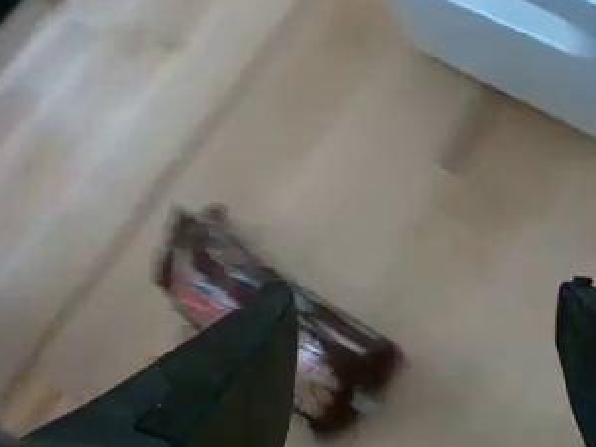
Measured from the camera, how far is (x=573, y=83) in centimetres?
19.6

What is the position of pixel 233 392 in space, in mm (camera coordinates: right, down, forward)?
(-7, 19, 74)

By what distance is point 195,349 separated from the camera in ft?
0.270

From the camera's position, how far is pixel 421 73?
253 mm

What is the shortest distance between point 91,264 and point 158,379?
20.5cm

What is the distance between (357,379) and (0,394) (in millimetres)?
143

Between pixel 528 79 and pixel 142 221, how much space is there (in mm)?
160

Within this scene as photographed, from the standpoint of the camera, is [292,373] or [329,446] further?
[329,446]

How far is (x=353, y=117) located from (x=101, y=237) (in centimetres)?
11.4

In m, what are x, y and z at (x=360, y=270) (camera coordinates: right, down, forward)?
(0.023, 0.017, 0.233)

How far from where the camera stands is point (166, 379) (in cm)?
7.4

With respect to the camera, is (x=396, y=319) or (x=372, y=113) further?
(x=372, y=113)

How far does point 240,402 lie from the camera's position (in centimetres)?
7.7

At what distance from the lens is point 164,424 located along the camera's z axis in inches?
2.52

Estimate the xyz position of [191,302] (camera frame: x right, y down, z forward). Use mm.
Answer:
(-37, 28, 234)

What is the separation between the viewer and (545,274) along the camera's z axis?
21.3cm

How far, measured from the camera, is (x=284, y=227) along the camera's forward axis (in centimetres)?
24.8

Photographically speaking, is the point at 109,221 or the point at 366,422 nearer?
the point at 366,422

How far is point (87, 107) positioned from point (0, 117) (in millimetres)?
45

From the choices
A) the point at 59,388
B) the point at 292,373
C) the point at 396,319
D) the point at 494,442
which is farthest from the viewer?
the point at 59,388

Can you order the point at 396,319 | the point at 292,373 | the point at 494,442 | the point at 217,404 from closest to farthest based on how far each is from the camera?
the point at 217,404 < the point at 292,373 < the point at 494,442 < the point at 396,319

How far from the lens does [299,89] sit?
26.7 centimetres

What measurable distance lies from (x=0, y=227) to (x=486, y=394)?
8.35 inches
